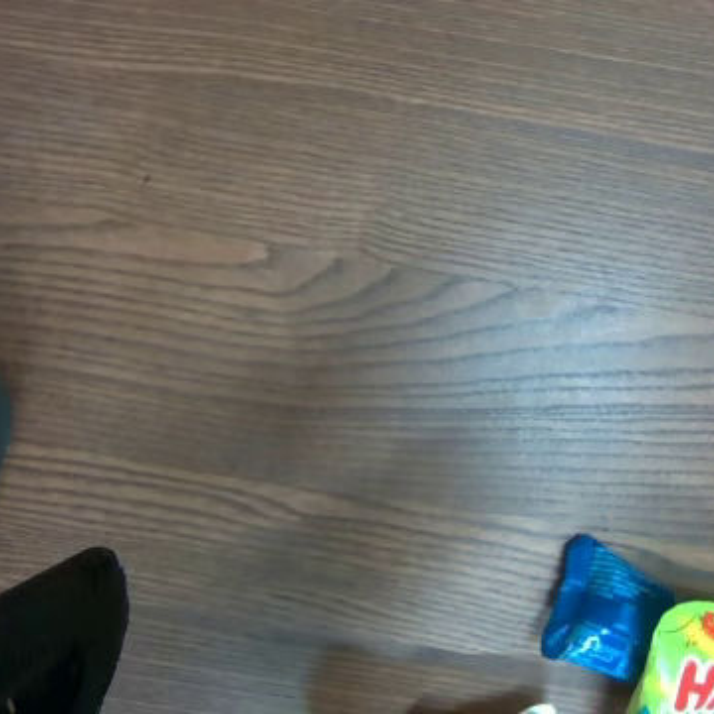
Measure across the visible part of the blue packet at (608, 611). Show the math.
Actual span ~ 5.4 cm
Edges: (591, 668), (624, 560)
Span in the image = sqrt((624 - 591)**2 + (668 - 560)**2) = 113 px
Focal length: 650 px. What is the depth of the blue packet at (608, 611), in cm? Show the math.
Distance = focal length * actual span / span in the image = 650 * 5.4 / 113 = 31.1 cm
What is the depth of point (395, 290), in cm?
34.1
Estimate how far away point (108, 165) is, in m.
0.339
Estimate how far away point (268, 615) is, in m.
0.330
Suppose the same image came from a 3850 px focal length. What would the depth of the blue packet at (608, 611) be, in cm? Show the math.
Distance = focal length * actual span / span in the image = 3850 * 5.4 / 113 = 184.0 cm
